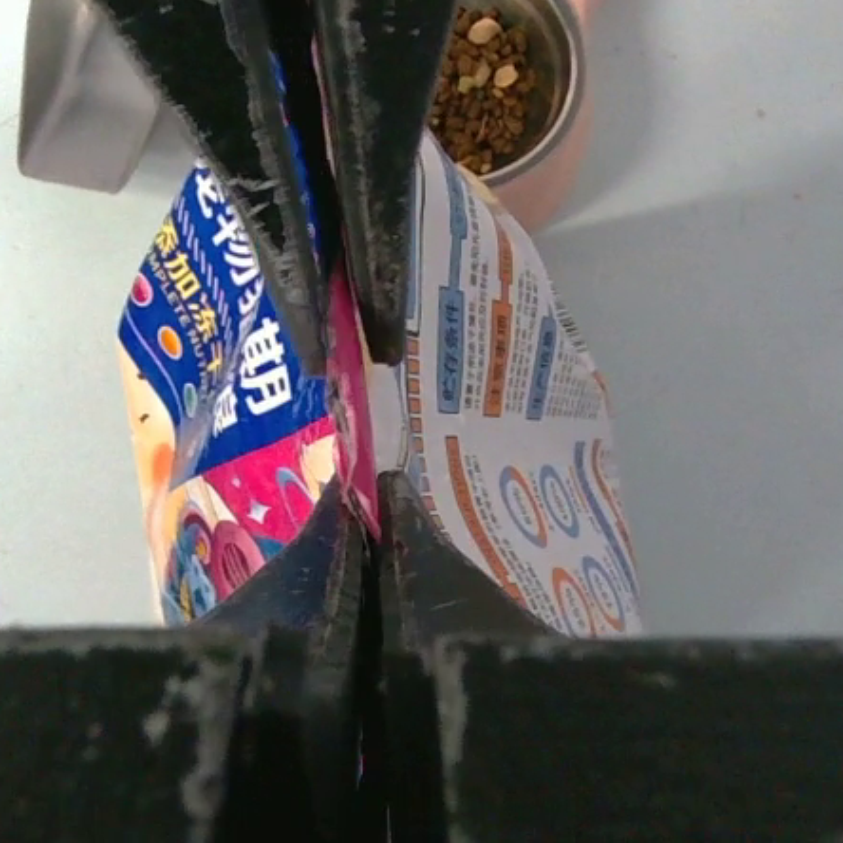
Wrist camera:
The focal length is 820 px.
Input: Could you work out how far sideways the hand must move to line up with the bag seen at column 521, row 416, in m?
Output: right 0.044 m
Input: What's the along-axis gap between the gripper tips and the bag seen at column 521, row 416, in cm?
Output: 6.5 cm
